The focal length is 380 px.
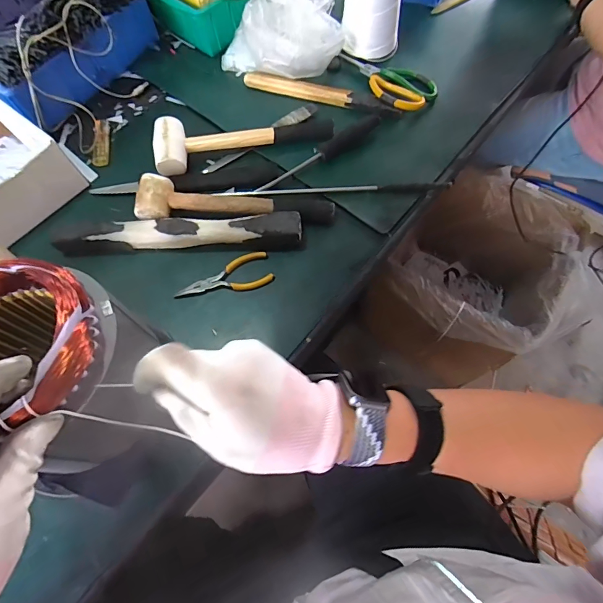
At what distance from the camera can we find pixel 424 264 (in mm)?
1186

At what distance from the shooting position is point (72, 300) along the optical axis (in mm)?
276

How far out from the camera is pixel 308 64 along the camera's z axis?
57.7cm

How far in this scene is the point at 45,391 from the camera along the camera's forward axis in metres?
0.26

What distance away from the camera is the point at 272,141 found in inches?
21.75

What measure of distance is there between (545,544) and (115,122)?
0.93 metres

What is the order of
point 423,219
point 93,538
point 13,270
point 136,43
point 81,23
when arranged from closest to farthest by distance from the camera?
point 13,270
point 93,538
point 81,23
point 136,43
point 423,219

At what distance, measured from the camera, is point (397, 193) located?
0.51 metres

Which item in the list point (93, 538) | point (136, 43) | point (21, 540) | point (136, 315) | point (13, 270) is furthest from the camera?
point (136, 43)

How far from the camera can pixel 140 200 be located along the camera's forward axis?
1.606 feet

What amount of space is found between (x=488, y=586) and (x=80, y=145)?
2.464 feet

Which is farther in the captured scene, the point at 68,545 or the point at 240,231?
the point at 240,231

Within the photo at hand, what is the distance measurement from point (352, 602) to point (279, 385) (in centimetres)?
20.4

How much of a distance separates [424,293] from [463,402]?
509 mm

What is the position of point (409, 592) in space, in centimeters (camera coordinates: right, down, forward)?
(8.5, 22.8, 29.6)

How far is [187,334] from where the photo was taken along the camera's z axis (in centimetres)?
44.7

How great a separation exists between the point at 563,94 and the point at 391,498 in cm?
97.5

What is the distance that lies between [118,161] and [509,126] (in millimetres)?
862

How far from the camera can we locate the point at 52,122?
2.030 feet

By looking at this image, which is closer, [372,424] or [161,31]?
[372,424]

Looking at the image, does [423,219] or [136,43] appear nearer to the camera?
[136,43]

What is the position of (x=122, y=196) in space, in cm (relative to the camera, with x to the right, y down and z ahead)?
(-25.3, -14.9, 53.3)

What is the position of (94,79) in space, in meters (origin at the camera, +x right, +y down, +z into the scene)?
(-0.345, -0.372, 0.629)
